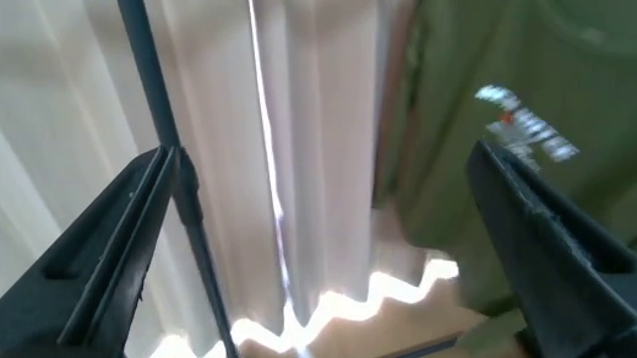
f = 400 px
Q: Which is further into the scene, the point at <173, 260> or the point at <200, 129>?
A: point at <173, 260>
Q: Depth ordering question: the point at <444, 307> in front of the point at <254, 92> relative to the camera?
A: No
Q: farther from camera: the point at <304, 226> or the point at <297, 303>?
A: point at <297, 303>
